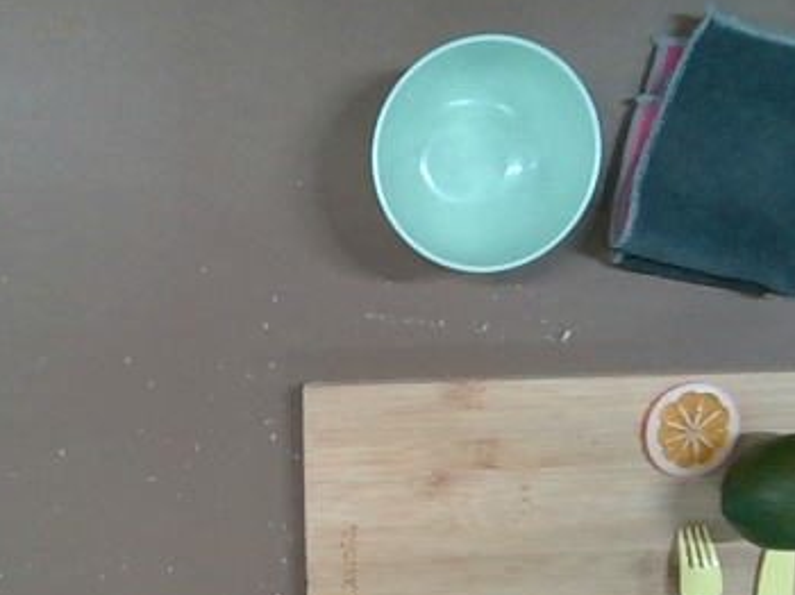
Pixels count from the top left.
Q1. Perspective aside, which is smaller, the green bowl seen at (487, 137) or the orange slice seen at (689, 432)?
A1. the orange slice

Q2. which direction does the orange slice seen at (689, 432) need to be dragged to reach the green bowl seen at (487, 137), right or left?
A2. left

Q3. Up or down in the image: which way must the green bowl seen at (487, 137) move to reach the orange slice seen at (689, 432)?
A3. down

